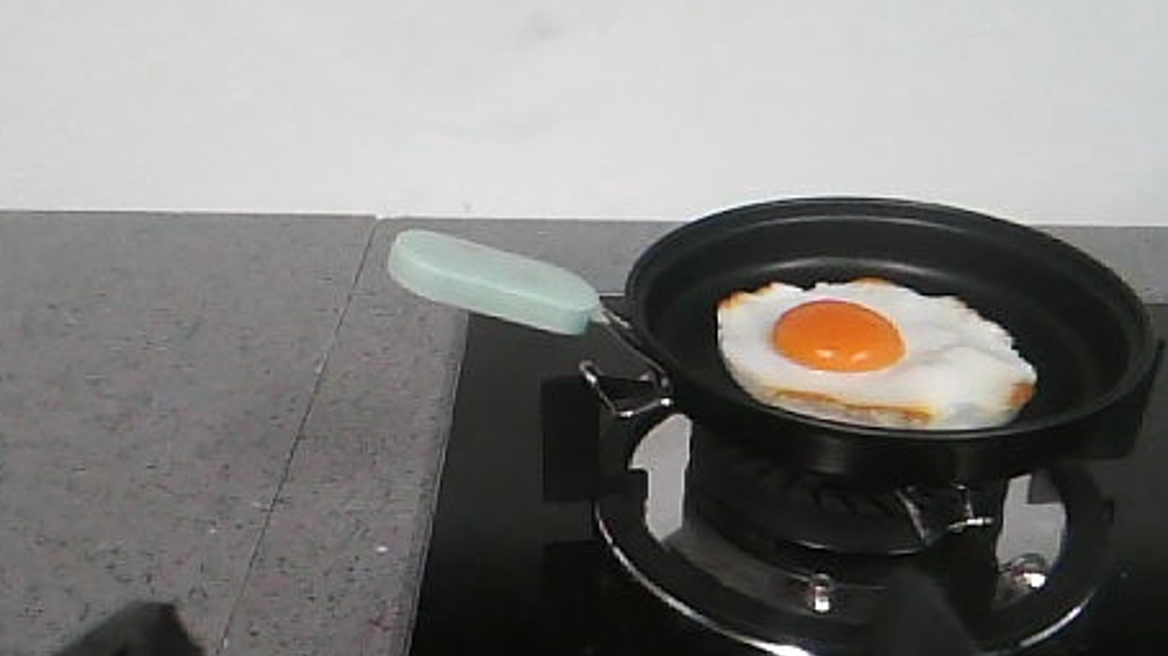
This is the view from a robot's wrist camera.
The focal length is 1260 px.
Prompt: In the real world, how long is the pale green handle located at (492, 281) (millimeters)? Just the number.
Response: 64

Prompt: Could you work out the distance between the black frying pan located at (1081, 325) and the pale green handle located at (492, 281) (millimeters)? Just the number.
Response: 207

